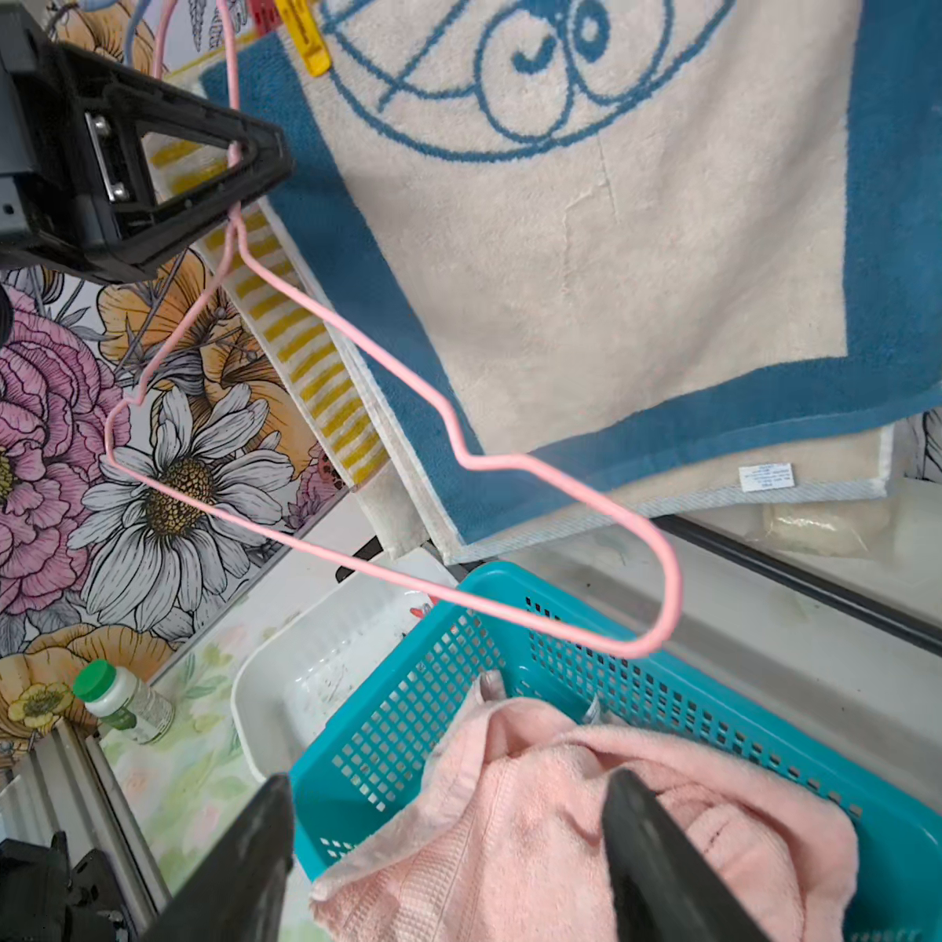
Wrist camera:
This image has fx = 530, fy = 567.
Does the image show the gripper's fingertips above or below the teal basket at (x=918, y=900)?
above
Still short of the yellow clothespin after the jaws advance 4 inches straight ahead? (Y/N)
Y
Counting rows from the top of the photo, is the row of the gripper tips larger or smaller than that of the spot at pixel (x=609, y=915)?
smaller
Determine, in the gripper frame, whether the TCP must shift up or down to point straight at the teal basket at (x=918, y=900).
down
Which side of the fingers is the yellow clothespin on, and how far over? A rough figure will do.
left 3 inches
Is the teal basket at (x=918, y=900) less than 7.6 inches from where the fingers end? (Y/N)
N
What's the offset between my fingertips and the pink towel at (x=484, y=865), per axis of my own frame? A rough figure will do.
right 1 inch, down 11 inches and forward 6 inches
